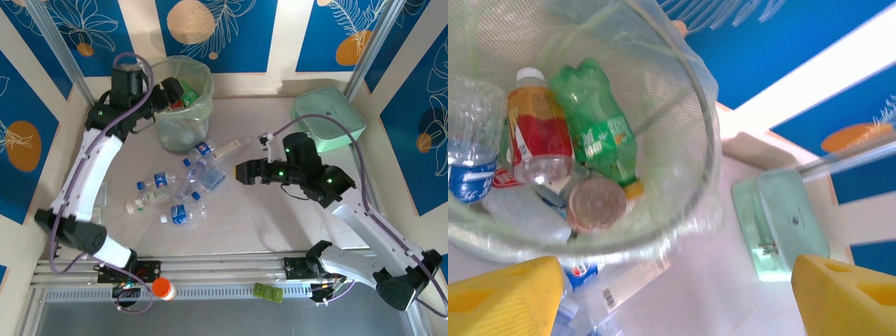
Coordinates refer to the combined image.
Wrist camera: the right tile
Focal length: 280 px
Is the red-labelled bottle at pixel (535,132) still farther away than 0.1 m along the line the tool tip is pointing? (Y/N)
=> Y.
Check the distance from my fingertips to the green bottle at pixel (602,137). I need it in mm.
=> Roughly 219 mm.
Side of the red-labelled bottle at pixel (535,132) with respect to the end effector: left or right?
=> Left.
